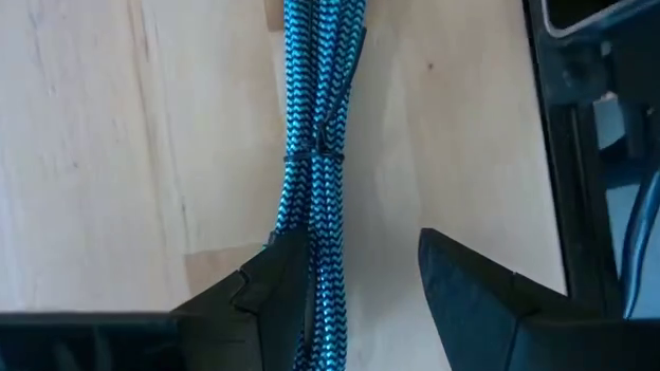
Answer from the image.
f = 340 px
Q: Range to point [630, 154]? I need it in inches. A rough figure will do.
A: 4 inches
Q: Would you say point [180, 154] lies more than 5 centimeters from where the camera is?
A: Yes
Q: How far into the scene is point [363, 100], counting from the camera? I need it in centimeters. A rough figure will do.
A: 12 centimeters
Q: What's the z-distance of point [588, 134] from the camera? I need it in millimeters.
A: 120 millimeters
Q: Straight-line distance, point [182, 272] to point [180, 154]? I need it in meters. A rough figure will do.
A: 0.04 meters
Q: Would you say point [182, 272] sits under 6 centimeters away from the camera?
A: No
